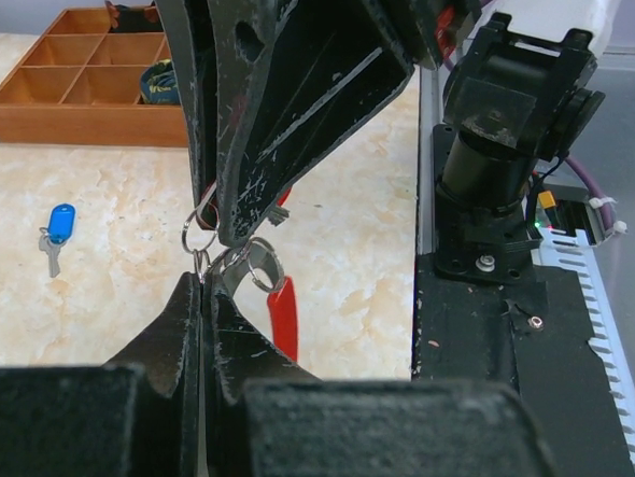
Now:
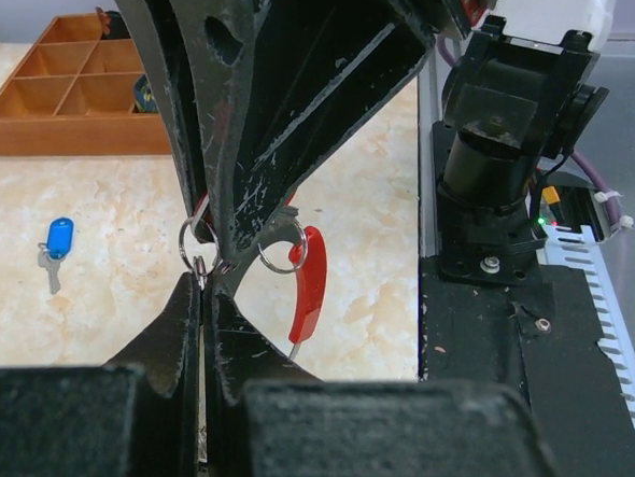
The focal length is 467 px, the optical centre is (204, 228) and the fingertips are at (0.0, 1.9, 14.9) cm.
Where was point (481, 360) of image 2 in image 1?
[474, 355]
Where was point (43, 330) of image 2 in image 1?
[41, 311]
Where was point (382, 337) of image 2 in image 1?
[377, 330]
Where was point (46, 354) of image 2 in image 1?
[44, 336]
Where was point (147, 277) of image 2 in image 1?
[147, 264]
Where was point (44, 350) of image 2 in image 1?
[42, 331]
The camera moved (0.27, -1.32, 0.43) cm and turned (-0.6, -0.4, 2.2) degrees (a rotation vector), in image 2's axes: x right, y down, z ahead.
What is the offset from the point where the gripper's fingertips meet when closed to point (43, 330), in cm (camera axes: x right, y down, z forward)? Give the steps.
In image 1: (41, 311)
Lens distortion: small
With the camera's turn undone = (41, 311) rotated by (0.6, 0.4, -2.2) degrees = (48, 312)
Disparity in y = 312 - 330 = -18 px
Pixels from centre = 312 - 228 = 84 px
Depth = (focal length * move down - pixels from centre * move ahead) / disparity = (467 * (-1.32) - 84 * 0.43) / (-18) = (-616.44 - 36.12) / (-18) = -652.56 / (-18) = 36.3 cm
Right of the camera = (x - centre x) * depth / focal length = (43 - 204) * 36.3 / 467 = -12.5 cm
Down from the camera = (y - centre y) * depth / focal length = (330 - 228) * 36.3 / 467 = 7.9 cm
Offset = (right, down, depth) - fingertips = (-12.5, 7.9, 36.3) - (0.0, 1.9, 14.9) = (-12.5, 6.0, 21.4) cm
Between the fingers? no
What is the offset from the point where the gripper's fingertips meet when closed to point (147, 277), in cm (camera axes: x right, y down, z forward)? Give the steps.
In image 1: (147, 264)
Lens distortion: small
With the camera's turn undone = (147, 264) rotated by (0.6, 0.4, -2.2) degrees = (152, 261)
Disparity in y = 261 - 277 = -16 px
Pixels from centre = 261 - 228 = 33 px
Depth = (focal length * move down - pixels from centre * move ahead) / disparity = (467 * (-1.32) - 33 * 0.43) / (-16) = (-616.44 - 14.19) / (-16) = -630.63 / (-16) = 39.4 cm
Right of the camera = (x - centre x) * depth / focal length = (147 - 204) * 39.4 / 467 = -4.8 cm
Down from the camera = (y - centre y) * depth / focal length = (277 - 228) * 39.4 / 467 = 4.1 cm
Offset = (right, down, depth) - fingertips = (-4.8, 4.1, 39.4) - (0.0, 1.9, 14.9) = (-4.8, 2.2, 24.5) cm
Between the fingers? no
